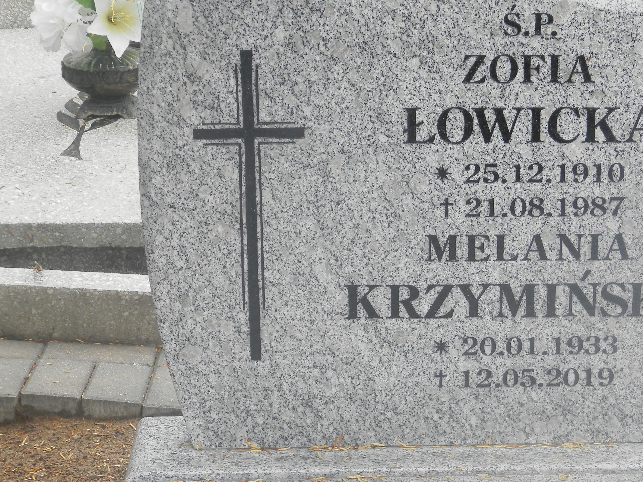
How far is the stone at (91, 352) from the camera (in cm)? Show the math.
Opposite edges: (44, 350), (155, 356)
Actual span ≈ 20.0 cm
Span in the image = √((155 - 44)² + (356 - 350)²) = 111 px
Focal length ≈ 1930 px
Distance from the camera = focal length · actual span / span in the image = 1930 · 20.0 / 111 = 347.7 cm
